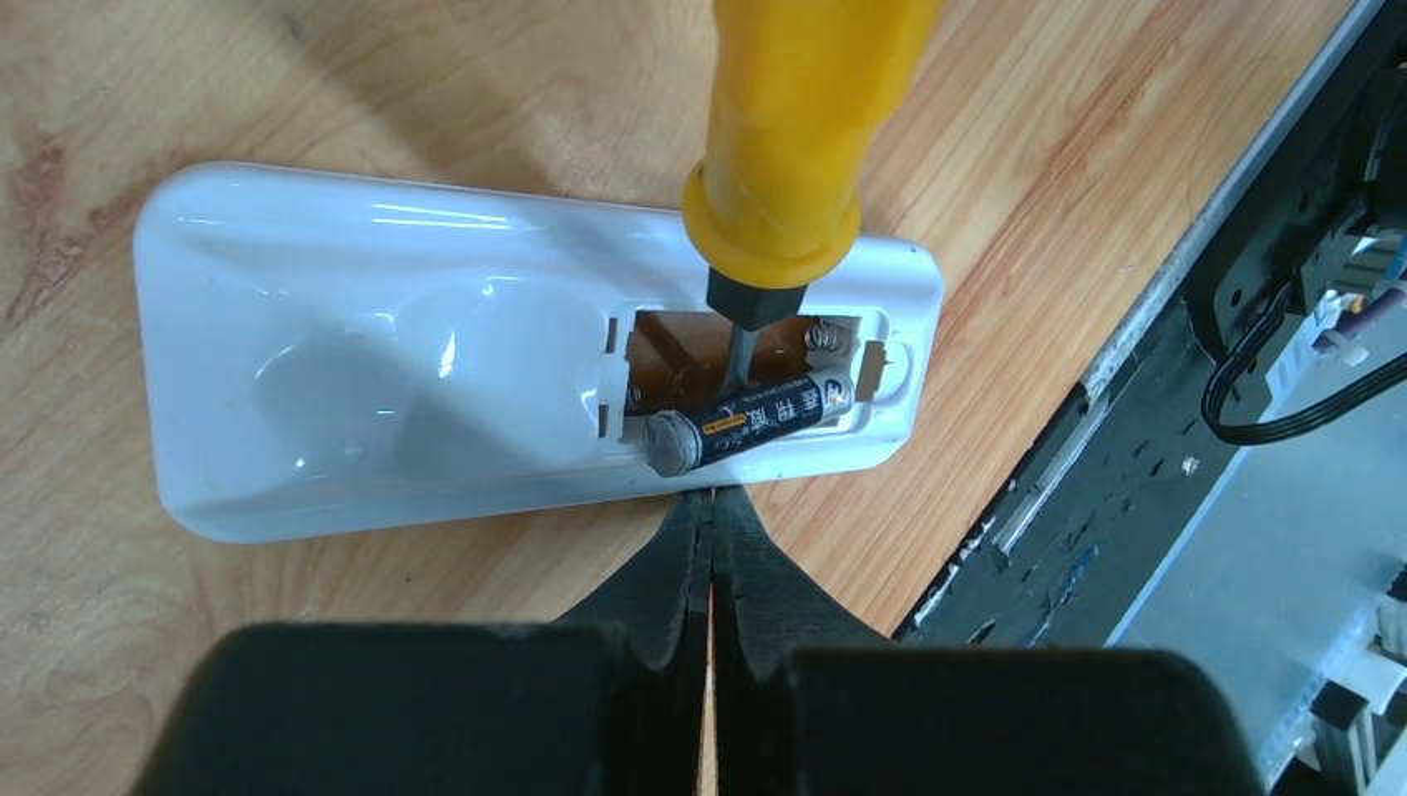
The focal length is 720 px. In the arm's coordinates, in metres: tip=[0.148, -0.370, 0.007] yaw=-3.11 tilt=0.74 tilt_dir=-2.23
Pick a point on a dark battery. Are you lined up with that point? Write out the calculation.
Dark battery: pixel (720, 430)
Spot straight below the gripper: (702, 483)
Offset right in the image ≈ -0.012 m (as if seen from straight overhead; perspective puts the point's pixel right of the landing spot)
Offset up in the image ≈ 0.024 m
Image right, in the arm's axes = (cos(yaw), sin(yaw)) = (cos(-3.11), sin(-3.11)) = (-1.000, -0.032)
Image up, in the arm's axes = (-sin(yaw), cos(yaw)) = (0.032, -1.000)
Move = offset right × image right + offset up × image up = -0.012 × (-1.000, -0.032) + 0.024 × (0.032, -1.000) = (0.013, -0.024) m
Target = tip + move = (0.148, -0.370) + (0.013, -0.024) = (0.161, -0.394) m
Length of the move = √(0.013² + (-0.024)²) = 0.027 m
Lined up (within 0.02 m)? 0.027 ≥ 0.02, so no
